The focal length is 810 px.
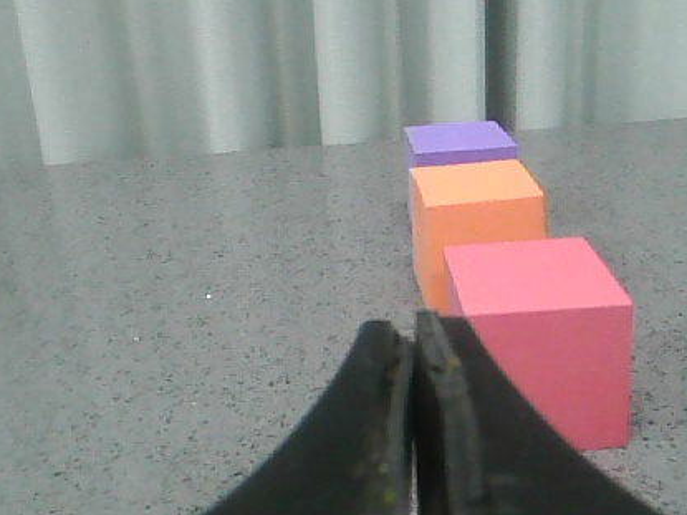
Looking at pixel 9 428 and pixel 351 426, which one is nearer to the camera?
pixel 351 426

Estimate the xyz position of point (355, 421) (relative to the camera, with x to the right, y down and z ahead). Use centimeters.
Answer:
(0.1, 1.8, 9.1)

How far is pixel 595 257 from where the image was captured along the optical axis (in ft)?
1.029

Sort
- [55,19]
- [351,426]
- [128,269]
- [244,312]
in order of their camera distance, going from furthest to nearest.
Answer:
1. [55,19]
2. [128,269]
3. [244,312]
4. [351,426]

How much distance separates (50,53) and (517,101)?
1.286 feet

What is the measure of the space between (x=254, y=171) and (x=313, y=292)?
0.230 metres

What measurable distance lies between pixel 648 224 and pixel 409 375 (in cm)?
42.1

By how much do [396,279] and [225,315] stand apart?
0.305 feet

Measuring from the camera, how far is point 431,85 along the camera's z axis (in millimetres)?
706

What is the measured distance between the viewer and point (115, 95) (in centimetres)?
70.2

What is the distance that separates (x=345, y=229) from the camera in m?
0.521

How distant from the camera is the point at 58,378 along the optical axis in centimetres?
38.3

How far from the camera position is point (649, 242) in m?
0.467

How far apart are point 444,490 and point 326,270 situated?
37.7 centimetres

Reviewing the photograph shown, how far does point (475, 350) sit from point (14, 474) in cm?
26.6

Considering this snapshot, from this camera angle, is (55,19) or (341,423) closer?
(341,423)

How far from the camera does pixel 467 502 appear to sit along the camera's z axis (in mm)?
78

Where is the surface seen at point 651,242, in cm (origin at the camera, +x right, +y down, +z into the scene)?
(18.1, -0.8, 46.7)

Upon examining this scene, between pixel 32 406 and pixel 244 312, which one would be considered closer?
pixel 32 406

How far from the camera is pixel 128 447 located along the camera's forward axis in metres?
0.331

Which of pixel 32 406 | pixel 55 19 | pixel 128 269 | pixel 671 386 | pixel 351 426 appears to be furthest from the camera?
pixel 55 19

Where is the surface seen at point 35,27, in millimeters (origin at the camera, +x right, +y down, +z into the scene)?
(-240, -181, 649)

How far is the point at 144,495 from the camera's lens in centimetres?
30.5
